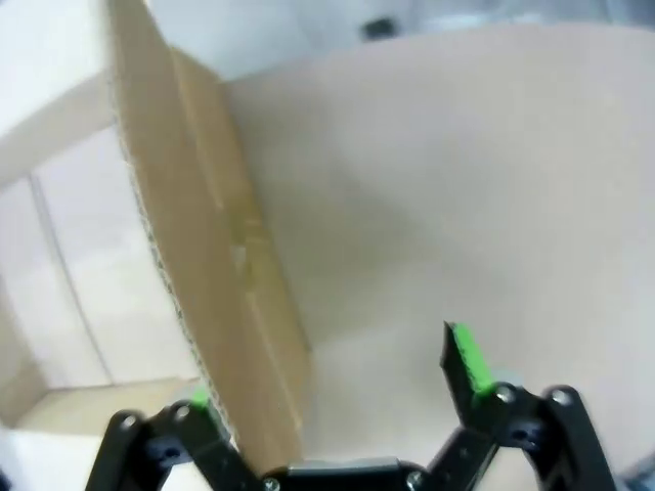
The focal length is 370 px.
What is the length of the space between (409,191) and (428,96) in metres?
0.08

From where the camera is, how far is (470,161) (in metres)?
0.29

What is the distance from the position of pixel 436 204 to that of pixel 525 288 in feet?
0.39

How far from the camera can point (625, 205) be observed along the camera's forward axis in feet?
0.95

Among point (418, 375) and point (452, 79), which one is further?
point (418, 375)

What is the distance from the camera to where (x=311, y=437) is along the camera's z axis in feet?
1.16

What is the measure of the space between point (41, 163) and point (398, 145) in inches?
13.30

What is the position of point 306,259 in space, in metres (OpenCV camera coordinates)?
(-0.018, 0.005, 0.311)

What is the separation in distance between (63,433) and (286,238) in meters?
0.28

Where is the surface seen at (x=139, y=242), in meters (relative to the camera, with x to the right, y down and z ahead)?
(-0.168, -0.009, 0.307)

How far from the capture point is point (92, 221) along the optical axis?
0.30 metres

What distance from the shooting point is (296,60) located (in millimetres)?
276

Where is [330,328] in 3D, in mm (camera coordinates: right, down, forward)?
(2, 66, 325)

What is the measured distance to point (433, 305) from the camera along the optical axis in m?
0.32

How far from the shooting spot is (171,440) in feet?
0.29

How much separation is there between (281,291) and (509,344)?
0.722 ft

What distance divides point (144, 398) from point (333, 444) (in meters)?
0.19

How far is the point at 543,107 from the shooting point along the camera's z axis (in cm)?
27.7

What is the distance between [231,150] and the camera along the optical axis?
259 mm

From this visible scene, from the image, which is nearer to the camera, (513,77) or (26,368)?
(513,77)

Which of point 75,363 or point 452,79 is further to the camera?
point 75,363
